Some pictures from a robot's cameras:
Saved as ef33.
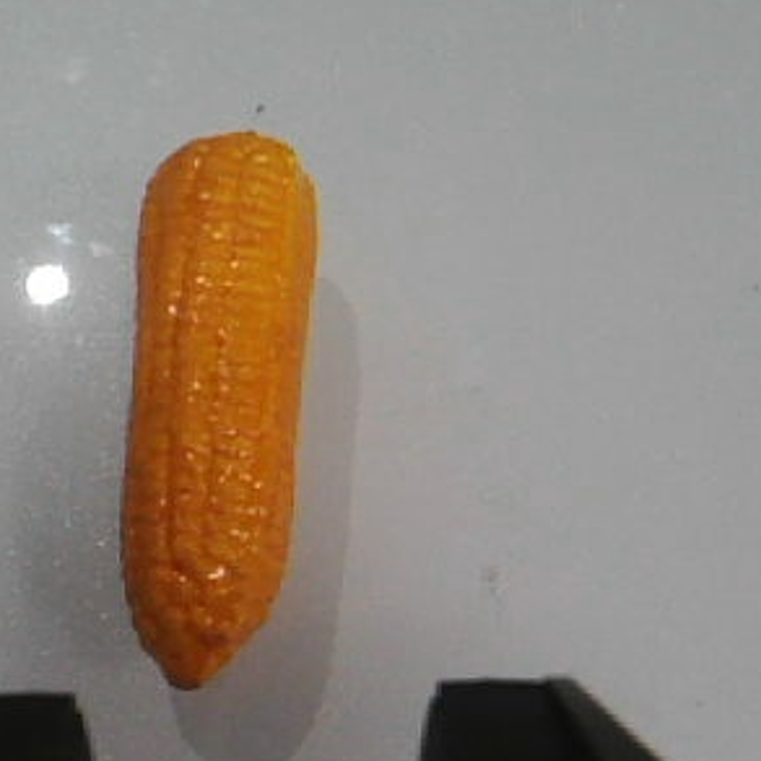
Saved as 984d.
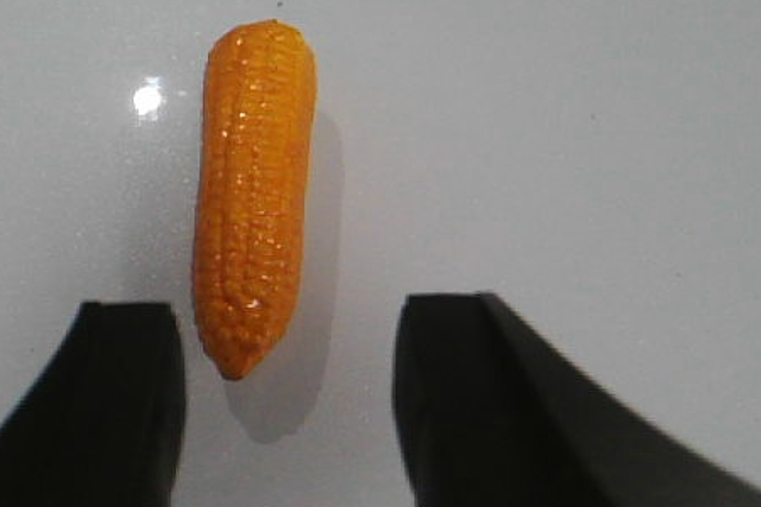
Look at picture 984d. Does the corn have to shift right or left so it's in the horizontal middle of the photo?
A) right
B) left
A
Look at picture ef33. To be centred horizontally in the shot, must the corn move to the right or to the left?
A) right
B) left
A
